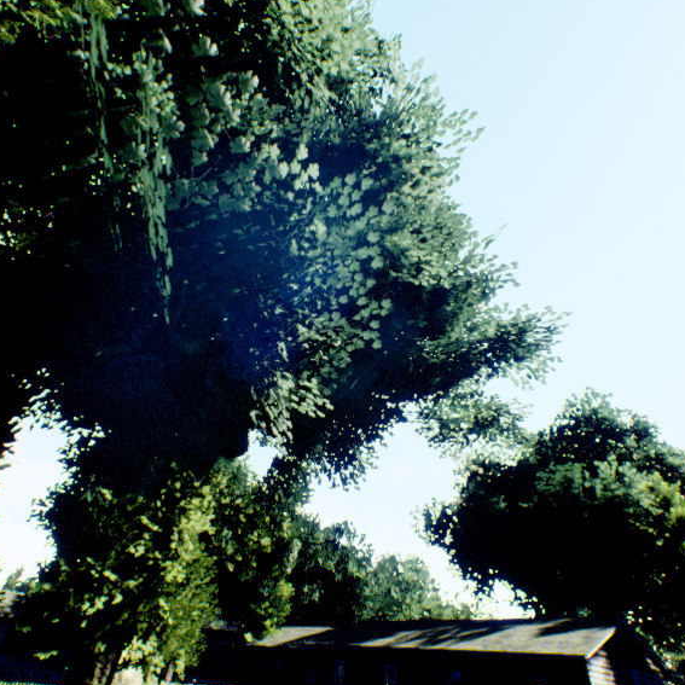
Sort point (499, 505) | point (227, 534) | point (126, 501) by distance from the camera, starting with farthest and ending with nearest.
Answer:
point (227, 534) → point (126, 501) → point (499, 505)

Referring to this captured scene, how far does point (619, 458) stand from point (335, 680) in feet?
102

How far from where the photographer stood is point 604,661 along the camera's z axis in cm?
2021

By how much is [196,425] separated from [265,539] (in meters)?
29.9

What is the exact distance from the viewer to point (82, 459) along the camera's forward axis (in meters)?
25.3

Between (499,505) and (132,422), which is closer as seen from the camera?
(132,422)

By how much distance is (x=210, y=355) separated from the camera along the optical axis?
16.6 meters

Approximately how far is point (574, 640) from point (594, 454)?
88.3ft

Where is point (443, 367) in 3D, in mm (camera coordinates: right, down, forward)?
(7159, 1767, 27510)

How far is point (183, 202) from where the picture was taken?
18554 millimetres

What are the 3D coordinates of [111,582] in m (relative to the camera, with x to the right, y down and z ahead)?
(-6.31, 6.56, 10.48)

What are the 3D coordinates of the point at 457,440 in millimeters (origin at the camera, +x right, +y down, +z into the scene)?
(8705, 7410, 29622)

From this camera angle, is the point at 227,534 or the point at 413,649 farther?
the point at 227,534

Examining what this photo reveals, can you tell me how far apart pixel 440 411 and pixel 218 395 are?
17835 millimetres

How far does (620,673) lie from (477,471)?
83.6ft

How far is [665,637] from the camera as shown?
3599 cm

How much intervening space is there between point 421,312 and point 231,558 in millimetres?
36426

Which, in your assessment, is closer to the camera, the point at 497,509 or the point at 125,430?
the point at 125,430

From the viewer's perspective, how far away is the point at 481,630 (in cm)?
2509

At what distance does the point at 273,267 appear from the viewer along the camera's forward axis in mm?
15016

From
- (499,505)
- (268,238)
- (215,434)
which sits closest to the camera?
(268,238)

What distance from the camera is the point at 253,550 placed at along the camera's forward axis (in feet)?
147

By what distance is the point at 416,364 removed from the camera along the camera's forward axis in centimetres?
2657
